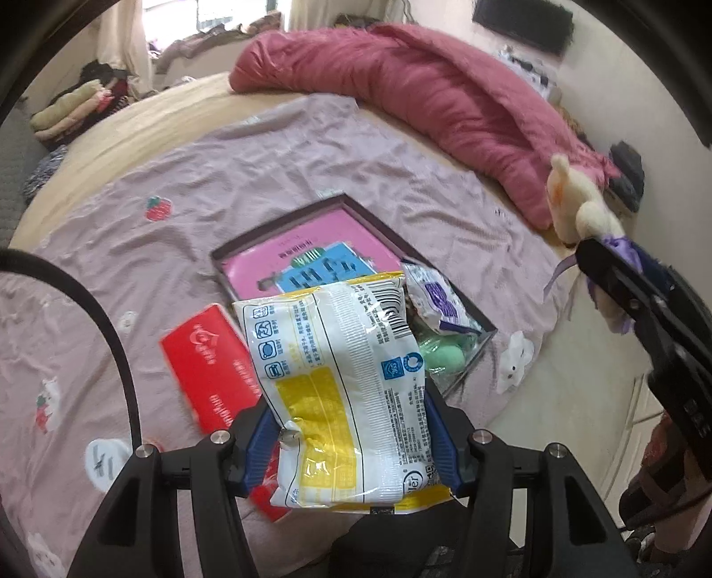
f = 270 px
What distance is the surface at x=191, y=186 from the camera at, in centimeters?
41.5 cm
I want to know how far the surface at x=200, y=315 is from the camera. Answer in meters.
0.214 m
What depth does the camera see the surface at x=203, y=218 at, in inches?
14.8 in
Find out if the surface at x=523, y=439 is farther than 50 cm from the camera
yes
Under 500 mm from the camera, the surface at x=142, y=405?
yes
